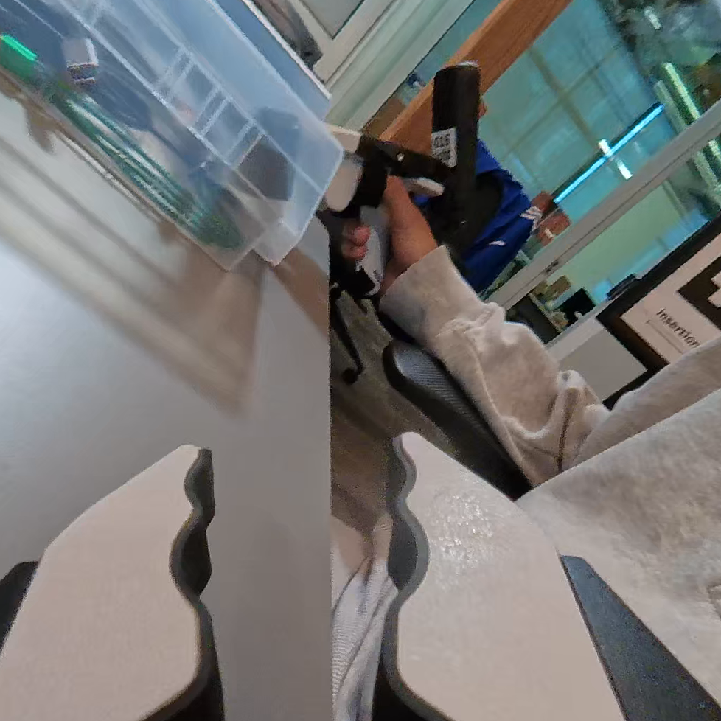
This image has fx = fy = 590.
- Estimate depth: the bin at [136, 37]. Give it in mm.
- ~359 mm
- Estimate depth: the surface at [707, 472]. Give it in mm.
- ~321 mm
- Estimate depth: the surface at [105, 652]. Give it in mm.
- ~68 mm
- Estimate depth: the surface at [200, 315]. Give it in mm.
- ~327 mm
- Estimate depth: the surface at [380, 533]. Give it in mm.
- ~455 mm
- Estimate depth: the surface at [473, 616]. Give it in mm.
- ~78 mm
